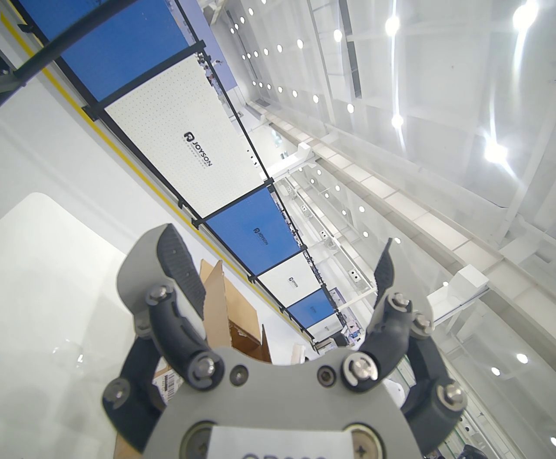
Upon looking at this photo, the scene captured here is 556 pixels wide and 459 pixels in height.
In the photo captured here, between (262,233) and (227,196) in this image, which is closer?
(227,196)

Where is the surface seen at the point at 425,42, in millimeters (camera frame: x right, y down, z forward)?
(3357, -4418, 4455)

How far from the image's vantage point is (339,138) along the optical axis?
29.461 ft

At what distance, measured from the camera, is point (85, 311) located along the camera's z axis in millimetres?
369

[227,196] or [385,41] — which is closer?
[227,196]

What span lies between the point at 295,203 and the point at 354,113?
431.8cm

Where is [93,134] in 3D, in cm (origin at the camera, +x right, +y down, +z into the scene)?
(-163.0, -81.9, 167.4)

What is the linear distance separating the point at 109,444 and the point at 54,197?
139.2 cm

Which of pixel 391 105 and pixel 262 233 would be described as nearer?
pixel 262 233

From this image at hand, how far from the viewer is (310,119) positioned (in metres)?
9.789

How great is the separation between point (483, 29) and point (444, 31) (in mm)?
843

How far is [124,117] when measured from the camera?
1.876 meters

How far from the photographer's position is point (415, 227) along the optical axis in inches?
292.66

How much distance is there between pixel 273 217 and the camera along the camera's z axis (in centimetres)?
309.7

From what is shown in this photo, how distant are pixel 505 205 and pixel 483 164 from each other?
1.306 m

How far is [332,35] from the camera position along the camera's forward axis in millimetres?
6275

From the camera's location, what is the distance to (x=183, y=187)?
244.3 cm

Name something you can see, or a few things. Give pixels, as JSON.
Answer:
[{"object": "box", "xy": [230, 313]}]
